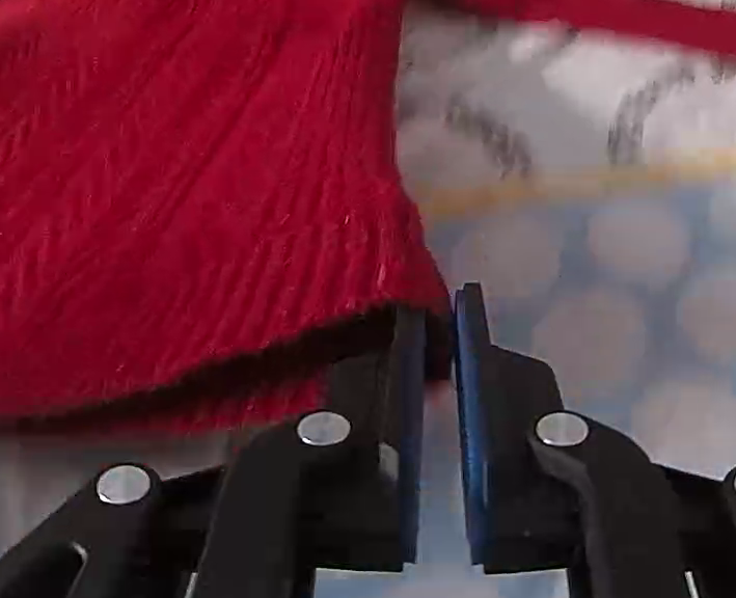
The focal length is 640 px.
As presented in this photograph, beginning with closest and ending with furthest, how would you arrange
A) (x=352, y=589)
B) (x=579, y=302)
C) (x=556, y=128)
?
(x=352, y=589)
(x=579, y=302)
(x=556, y=128)

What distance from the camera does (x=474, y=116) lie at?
0.33 meters

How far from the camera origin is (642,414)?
208mm

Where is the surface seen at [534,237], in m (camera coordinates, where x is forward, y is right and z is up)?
(0.269, 0.071, 0.026)

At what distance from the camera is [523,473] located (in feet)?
0.26

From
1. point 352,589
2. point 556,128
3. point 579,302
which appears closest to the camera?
point 352,589

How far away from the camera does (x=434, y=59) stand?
0.37 metres

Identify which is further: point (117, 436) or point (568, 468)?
point (117, 436)

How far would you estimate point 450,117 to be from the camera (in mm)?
332

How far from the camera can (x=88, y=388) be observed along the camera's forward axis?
0.655ft

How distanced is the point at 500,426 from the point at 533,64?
1.067ft

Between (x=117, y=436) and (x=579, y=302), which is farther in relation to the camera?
(x=579, y=302)

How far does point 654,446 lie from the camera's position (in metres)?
0.20

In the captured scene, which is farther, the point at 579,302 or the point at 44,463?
the point at 579,302

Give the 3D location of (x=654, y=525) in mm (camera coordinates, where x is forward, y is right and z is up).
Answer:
(64, 30, -27)

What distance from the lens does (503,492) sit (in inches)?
3.03

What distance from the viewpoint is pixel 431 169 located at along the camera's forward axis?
0.31 m

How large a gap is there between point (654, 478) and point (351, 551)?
0.04 metres

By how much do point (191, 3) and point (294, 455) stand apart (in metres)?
0.41

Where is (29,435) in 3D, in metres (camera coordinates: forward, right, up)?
(0.224, -0.132, -0.060)

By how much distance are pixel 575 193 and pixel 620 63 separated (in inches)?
5.07

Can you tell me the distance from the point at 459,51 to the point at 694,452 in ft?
0.93

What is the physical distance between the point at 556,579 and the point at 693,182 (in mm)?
202
